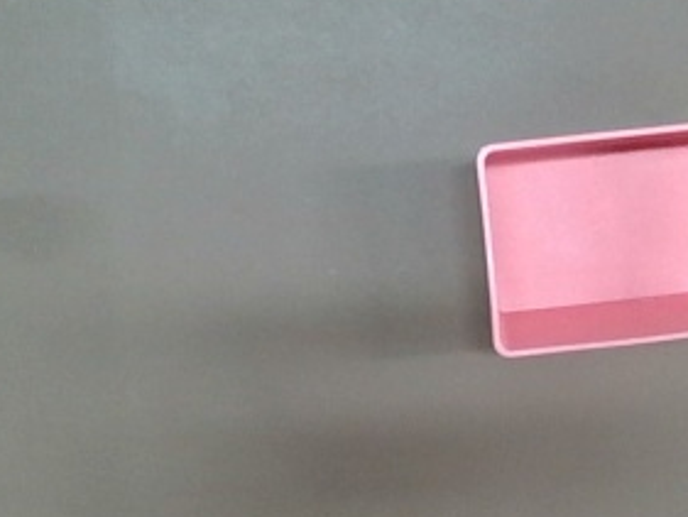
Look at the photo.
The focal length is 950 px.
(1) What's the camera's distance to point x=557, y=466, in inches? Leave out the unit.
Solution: 22.0
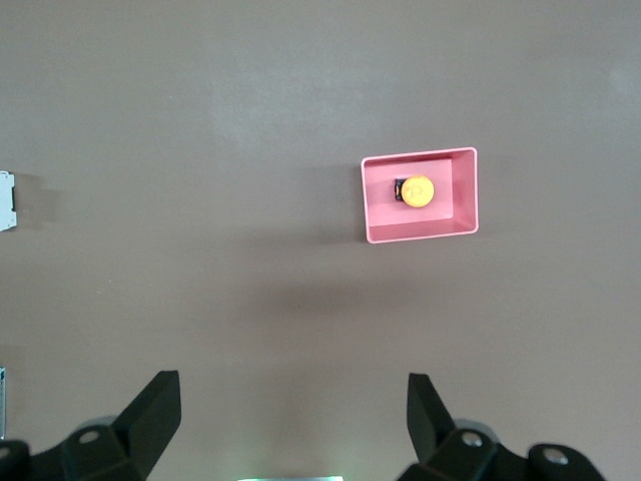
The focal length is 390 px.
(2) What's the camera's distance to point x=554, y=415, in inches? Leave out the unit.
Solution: 25.0
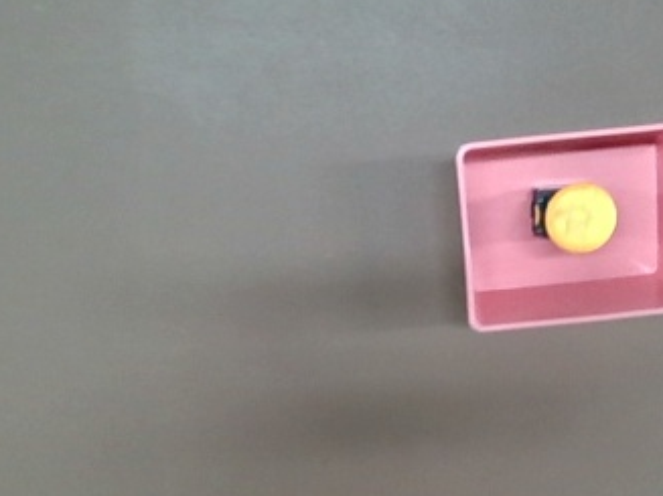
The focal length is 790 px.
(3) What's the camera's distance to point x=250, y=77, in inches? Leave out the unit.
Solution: 20.1
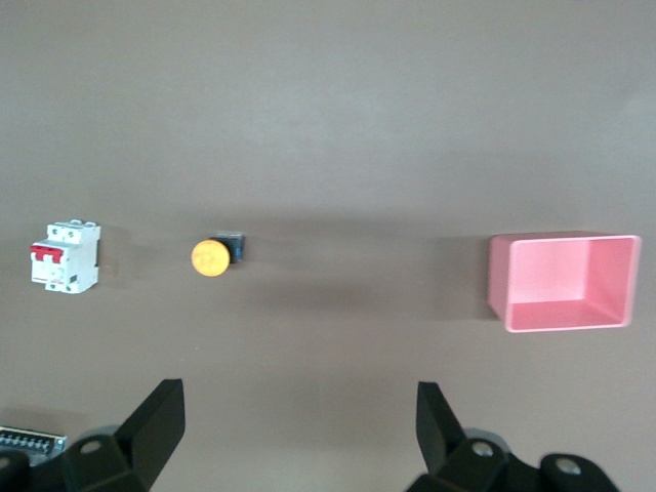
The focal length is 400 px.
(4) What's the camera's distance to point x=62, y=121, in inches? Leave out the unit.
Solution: 18.0
